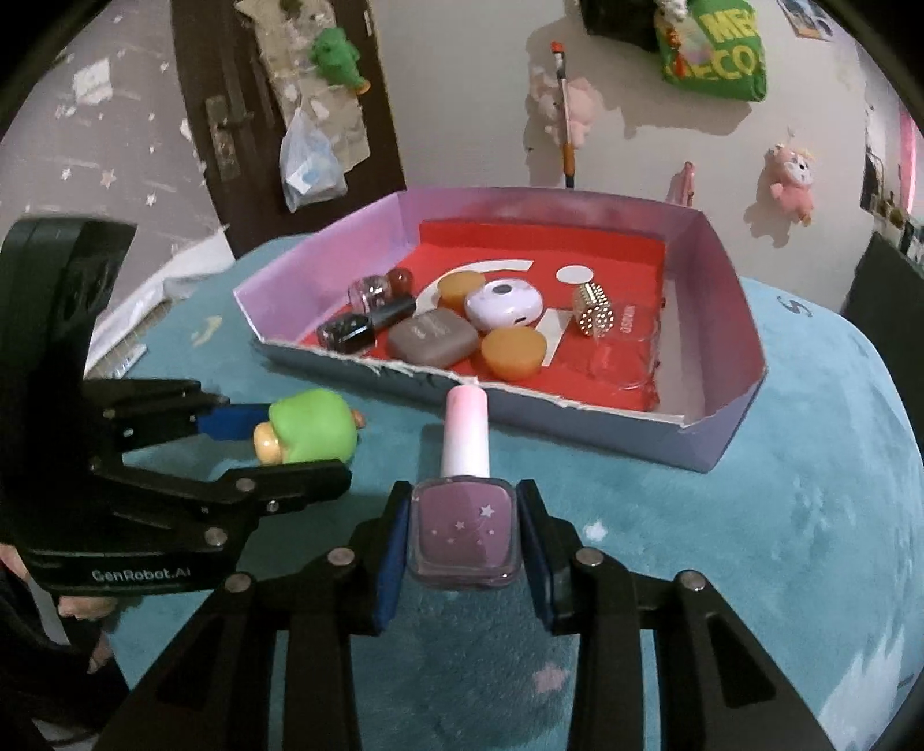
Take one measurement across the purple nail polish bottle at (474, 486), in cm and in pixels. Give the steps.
Real size: about 3.1 cm
Opposite edges: (415, 488), (512, 486)
Size in the image = sqrt((512 - 415)^2 + (488 - 486)^2) = 97 px
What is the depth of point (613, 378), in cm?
19.2
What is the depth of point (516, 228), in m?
0.308
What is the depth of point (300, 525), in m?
0.157
